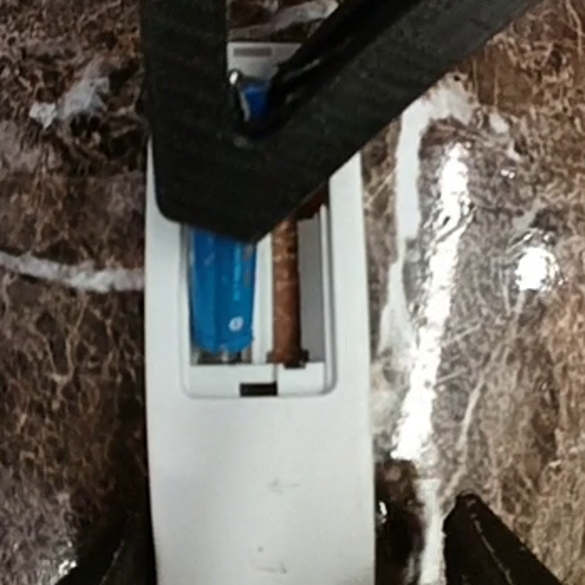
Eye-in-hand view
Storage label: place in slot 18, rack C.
(1) to get to the white remote control at 264,491, which way does the gripper go and how far on each axis
In cm, please.
Solution: left: 0.7, up: 1.7 and back: 0.5
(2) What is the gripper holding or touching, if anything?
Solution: Unclear; it's over the remote's battery compartment
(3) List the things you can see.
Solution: White remote, blue battery, black gripper parts, brown marbled surface
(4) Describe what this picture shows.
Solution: A white remote with its battery compartment open and a blue battery inside lies on a shiny brown marbled surface, with a black angled gripper part over it.
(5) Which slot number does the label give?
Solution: Slot 18
